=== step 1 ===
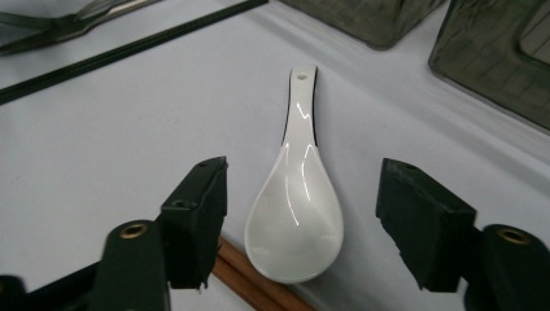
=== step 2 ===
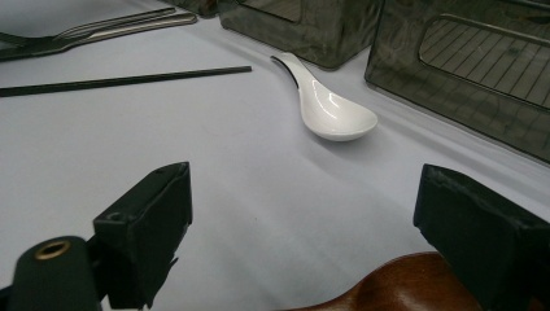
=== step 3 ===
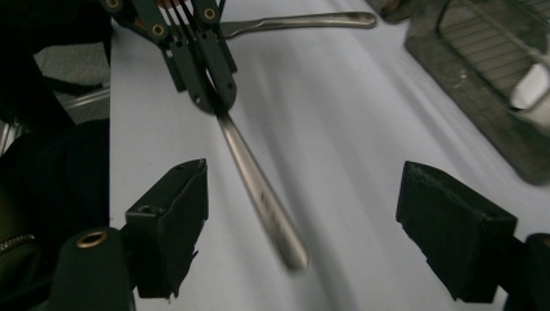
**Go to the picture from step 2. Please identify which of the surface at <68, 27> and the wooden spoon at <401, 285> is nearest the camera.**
the wooden spoon at <401, 285>

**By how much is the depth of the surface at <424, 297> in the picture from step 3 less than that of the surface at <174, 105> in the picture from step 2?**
2.6 inches

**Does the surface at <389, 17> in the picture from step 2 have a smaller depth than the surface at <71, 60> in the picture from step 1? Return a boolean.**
true

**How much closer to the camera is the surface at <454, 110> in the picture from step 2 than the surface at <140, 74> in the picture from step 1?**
1.4 inches

